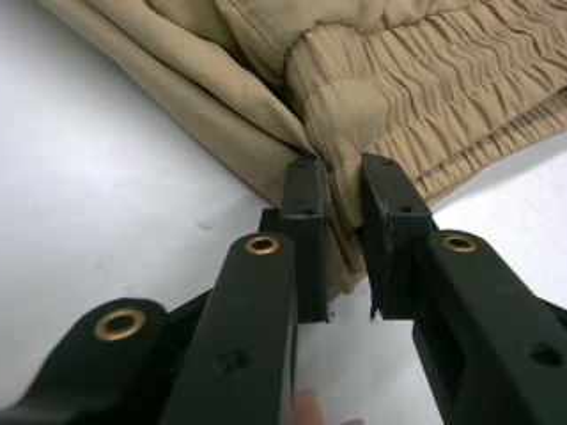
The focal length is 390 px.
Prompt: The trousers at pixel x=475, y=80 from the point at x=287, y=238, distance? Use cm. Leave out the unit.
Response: 11

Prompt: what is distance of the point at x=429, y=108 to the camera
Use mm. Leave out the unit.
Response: 127

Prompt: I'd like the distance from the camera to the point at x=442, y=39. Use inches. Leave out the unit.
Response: 6

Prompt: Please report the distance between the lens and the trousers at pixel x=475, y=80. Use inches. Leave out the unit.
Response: 5

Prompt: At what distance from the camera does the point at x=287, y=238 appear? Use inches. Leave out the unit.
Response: 3

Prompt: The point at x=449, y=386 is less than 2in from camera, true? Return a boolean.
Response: False

